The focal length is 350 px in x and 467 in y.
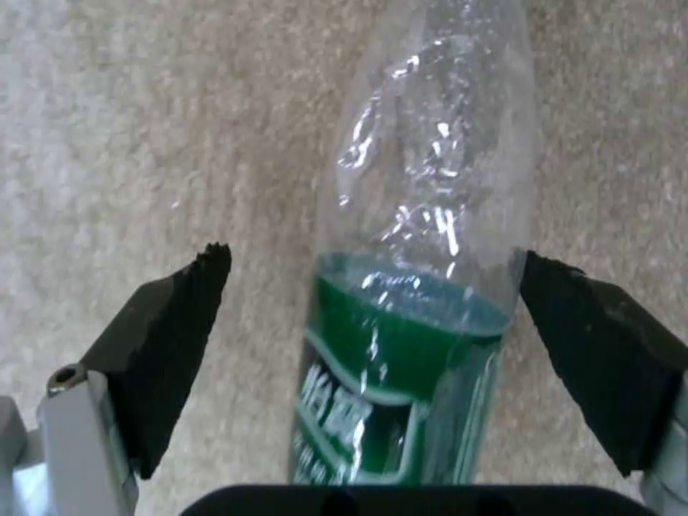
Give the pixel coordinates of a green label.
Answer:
(387, 372)

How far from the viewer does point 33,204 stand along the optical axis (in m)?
0.170

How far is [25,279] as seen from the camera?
17.7cm

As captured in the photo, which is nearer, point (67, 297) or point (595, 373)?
point (595, 373)

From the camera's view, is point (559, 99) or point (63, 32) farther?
point (63, 32)

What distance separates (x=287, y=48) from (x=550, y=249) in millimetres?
120

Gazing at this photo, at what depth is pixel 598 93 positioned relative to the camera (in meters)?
0.126

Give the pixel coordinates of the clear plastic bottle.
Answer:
(423, 287)

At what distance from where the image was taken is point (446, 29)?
122 mm

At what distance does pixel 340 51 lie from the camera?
0.137 m

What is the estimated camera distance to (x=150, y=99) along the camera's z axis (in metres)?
0.152

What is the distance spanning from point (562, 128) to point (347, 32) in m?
0.085

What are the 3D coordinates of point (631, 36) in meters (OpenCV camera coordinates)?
(0.100, -0.058, 0.121)

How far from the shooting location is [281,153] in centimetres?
14.7

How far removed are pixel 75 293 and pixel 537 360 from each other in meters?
0.218

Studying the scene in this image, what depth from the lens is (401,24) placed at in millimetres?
128

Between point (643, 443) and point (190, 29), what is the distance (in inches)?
7.01

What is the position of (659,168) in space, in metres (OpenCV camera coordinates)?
(0.115, -0.025, 0.127)

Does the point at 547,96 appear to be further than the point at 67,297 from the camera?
No
